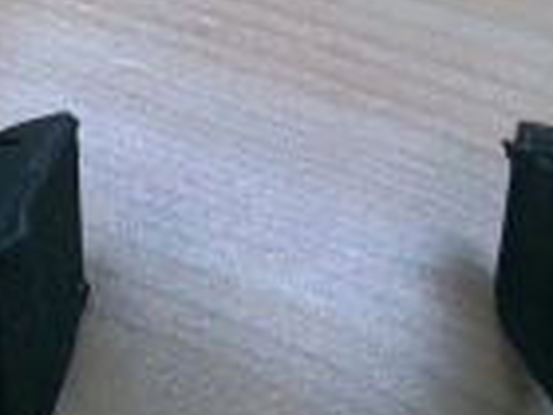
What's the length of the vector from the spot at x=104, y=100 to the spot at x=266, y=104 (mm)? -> 23
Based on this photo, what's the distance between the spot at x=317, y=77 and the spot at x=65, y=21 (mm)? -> 39
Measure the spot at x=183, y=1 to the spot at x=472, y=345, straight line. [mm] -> 65
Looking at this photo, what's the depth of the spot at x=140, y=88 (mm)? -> 121
